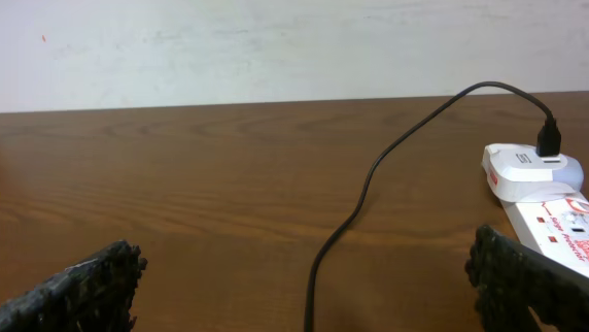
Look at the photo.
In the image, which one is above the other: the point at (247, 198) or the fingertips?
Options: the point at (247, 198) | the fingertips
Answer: the point at (247, 198)
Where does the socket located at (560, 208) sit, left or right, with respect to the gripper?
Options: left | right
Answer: right
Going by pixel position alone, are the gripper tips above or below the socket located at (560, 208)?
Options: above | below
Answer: below
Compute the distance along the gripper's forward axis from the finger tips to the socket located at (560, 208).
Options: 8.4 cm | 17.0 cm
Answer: 17.0 cm
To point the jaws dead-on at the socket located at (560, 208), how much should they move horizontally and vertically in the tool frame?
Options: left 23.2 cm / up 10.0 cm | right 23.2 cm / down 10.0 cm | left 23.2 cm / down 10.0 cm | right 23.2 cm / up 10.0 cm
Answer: right 23.2 cm / down 10.0 cm
